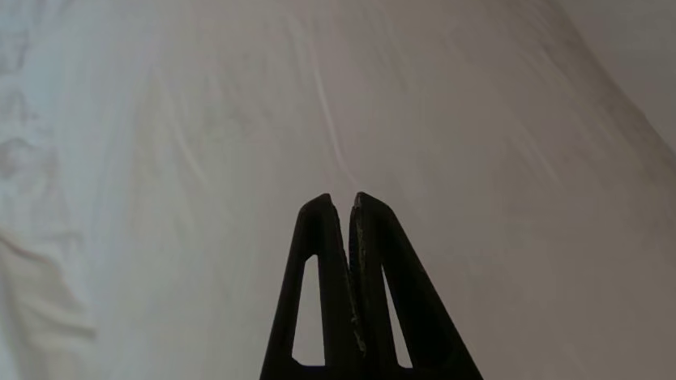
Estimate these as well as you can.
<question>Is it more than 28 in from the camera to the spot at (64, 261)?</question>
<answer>No</answer>
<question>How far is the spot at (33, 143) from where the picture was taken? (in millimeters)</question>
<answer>Roughly 525 mm</answer>
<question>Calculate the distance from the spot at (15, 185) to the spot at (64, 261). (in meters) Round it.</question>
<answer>Roughly 0.11 m</answer>
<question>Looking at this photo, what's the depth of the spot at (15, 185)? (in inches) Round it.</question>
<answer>Roughly 20 in</answer>
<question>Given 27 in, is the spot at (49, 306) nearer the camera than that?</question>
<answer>Yes</answer>
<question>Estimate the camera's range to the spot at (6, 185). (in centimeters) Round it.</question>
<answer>Roughly 51 cm</answer>
